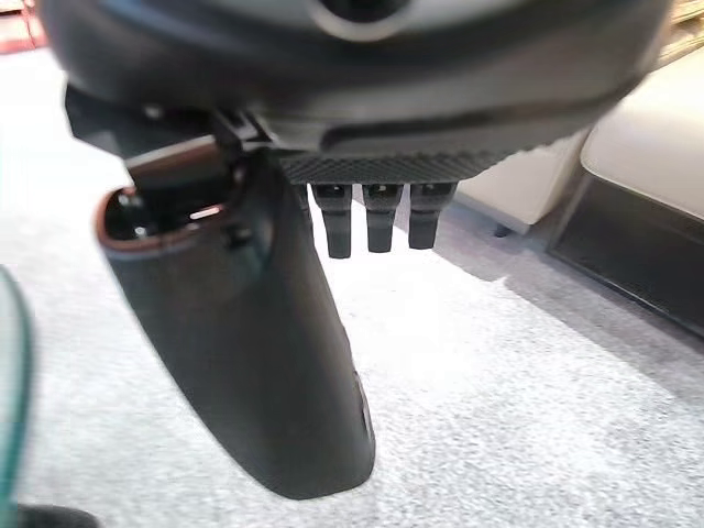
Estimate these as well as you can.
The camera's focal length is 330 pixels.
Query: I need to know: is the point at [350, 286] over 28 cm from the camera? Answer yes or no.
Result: Yes.
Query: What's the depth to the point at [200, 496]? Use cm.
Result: 39.3 cm.
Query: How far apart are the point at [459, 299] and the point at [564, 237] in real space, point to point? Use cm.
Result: 27.3 cm.
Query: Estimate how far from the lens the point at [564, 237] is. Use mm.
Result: 668 mm.
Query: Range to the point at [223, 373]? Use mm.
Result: 62 mm.
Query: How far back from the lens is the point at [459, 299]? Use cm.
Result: 60.0 cm.
